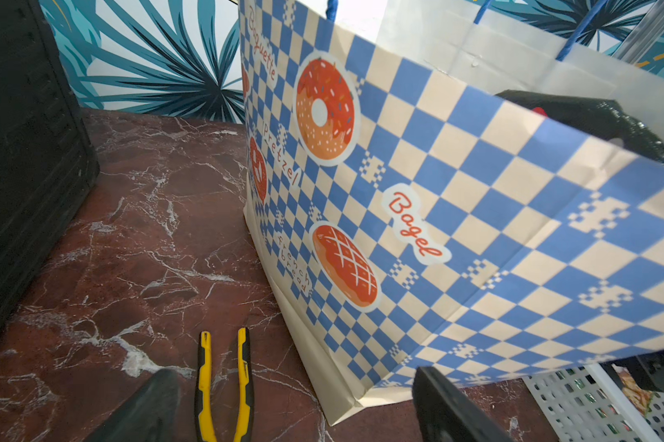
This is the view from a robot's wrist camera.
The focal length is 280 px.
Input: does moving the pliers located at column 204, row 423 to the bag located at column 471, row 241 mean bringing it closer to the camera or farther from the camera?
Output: Closer
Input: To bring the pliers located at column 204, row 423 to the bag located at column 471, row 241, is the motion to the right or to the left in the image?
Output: Right
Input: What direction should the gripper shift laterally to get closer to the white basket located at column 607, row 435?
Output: Right
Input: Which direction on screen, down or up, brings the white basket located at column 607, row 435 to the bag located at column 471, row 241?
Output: Up
